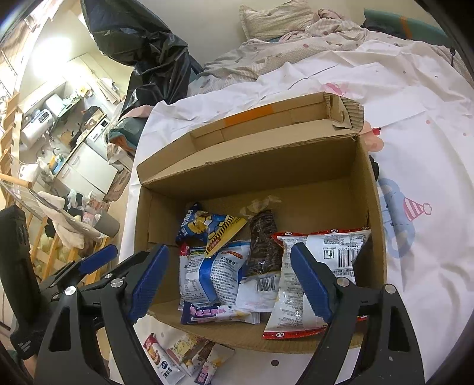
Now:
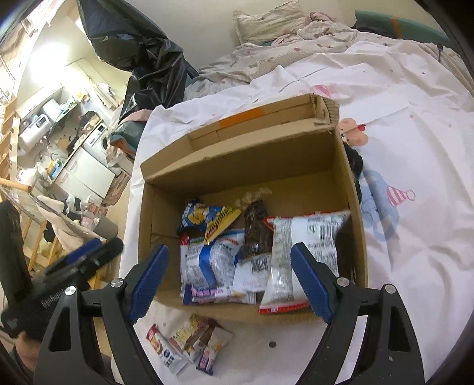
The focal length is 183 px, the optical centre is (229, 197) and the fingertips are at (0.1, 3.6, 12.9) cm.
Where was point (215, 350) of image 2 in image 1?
[214, 366]
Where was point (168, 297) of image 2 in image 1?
[165, 313]
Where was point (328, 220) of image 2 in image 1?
[346, 243]
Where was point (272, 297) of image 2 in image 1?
[279, 322]
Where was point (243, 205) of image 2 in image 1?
[249, 215]
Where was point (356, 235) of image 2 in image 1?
[375, 256]
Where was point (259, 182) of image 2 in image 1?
[267, 189]
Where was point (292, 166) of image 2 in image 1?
[305, 174]
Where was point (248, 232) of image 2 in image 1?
[254, 245]
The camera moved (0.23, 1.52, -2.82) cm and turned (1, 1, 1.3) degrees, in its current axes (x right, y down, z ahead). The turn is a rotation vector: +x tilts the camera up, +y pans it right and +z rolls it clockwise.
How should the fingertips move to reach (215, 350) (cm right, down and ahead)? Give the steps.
In image 1: (214, 366)
Lens distortion: too large to triangulate
Depth by eye ≈ 18.8 cm
Right of the camera ≈ -2.0 cm
Down from the camera ≈ 21.6 cm
Offset = (right, down, depth) − fingertips = (-2.0, 21.6, 18.8) − (0.1, 3.6, 12.9) = (-2.1, 18.0, 5.9) cm
Would the fingertips close on that exact spot? no
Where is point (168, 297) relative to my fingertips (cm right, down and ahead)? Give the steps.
In image 1: (165, 313)
Lens distortion: too large to triangulate
Depth by eye ≈ 21.8 cm
Right of the camera ≈ -8.6 cm
Down from the camera ≈ 14.1 cm
Offset = (right, down, depth) − fingertips = (-8.6, 14.1, 21.8) − (0.1, 3.6, 12.9) = (-8.7, 10.5, 8.9) cm
Would the fingertips close on that exact spot? no
